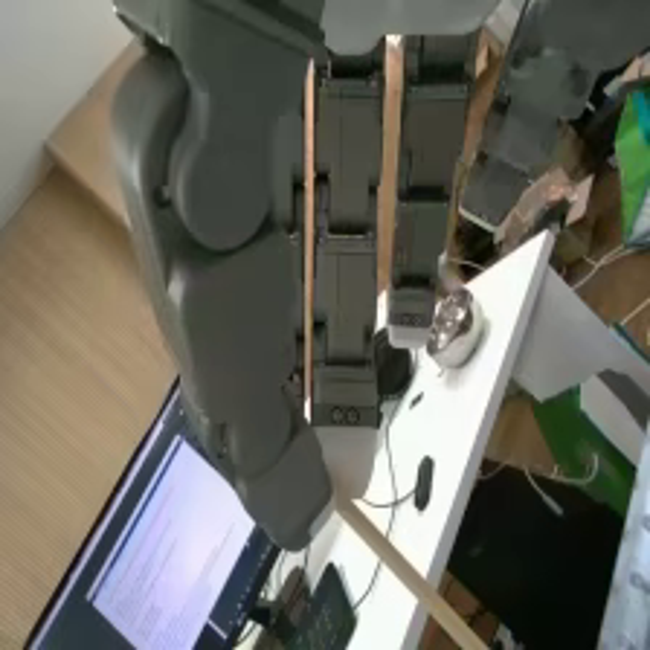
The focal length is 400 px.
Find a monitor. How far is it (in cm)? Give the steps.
Location: (172, 561)
Endpoints: (102, 516), (253, 603)
Span in pixels = √((253 − 102)² + (603 − 516)²) = 174 px
Physical span ≈ 32.2 cm
Depth = focal length × physical span / span in pixels = 400 × 32.2 / 174 = 74.0 cm
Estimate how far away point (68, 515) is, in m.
2.177
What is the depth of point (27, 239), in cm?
234.2
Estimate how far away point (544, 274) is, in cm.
62.0
